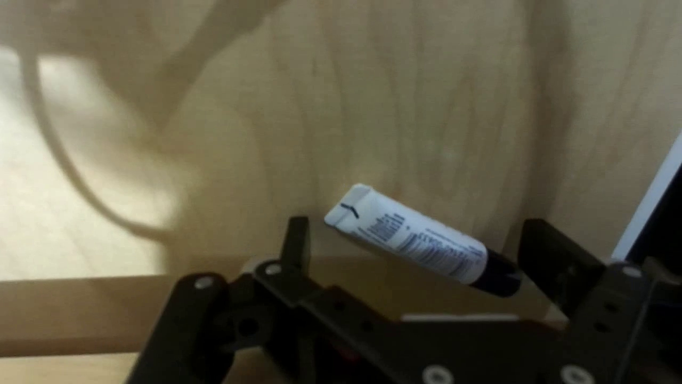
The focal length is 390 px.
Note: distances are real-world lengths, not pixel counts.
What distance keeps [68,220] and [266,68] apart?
10.8 cm

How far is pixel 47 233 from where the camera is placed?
164 mm

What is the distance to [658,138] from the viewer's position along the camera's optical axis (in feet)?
0.46

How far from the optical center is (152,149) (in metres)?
0.14

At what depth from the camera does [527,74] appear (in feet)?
0.41

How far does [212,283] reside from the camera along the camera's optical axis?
0.346 feet

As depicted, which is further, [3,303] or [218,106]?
[3,303]

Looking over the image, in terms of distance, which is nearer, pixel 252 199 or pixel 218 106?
pixel 218 106

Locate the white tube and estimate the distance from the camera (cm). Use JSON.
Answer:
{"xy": [407, 233], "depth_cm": 14.2}

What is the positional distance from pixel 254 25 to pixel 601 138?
125 millimetres

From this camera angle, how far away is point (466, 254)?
14.8 centimetres

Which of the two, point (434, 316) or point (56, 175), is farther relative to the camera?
point (434, 316)

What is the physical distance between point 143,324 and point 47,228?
6.9cm

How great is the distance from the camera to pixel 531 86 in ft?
0.42

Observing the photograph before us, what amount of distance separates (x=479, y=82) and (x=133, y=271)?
6.48 inches

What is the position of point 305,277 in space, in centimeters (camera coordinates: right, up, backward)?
(-1.1, -2.4, -11.1)

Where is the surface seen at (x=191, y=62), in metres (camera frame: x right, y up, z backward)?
(-0.048, 0.041, -0.123)

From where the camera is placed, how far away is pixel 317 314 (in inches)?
3.46

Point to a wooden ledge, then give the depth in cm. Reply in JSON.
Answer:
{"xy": [80, 314], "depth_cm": 19.6}
